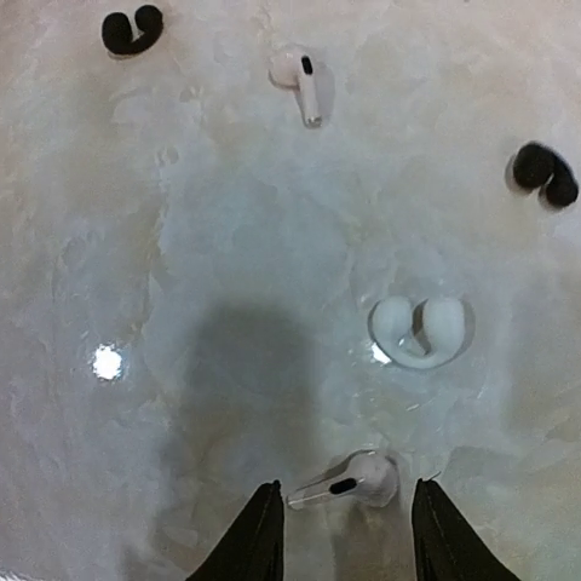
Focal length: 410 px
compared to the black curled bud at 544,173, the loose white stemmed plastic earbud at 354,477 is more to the left in this shot.
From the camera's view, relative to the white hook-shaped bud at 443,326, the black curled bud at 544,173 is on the right.
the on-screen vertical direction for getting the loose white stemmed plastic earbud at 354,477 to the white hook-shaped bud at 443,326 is up
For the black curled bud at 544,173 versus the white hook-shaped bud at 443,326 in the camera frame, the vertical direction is up.
